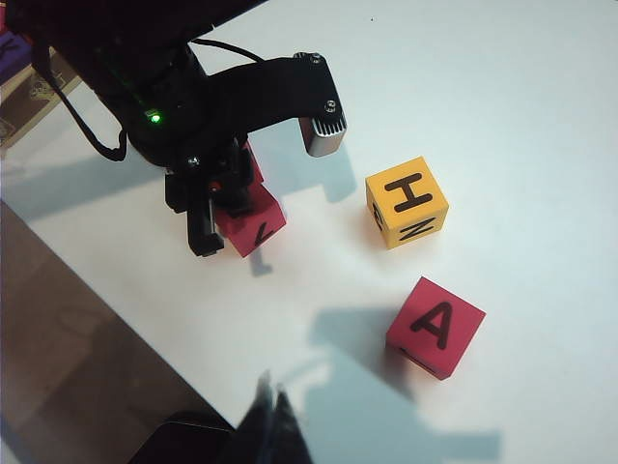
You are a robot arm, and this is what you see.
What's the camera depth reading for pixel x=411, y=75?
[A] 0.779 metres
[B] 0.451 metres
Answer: [B]
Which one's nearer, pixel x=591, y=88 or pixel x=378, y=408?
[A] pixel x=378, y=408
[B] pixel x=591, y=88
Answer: [A]
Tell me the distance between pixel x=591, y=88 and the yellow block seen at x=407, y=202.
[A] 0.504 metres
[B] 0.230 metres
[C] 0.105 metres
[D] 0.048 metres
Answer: [B]
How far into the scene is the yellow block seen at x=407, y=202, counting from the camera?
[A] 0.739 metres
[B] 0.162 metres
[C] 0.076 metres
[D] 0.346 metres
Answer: [D]
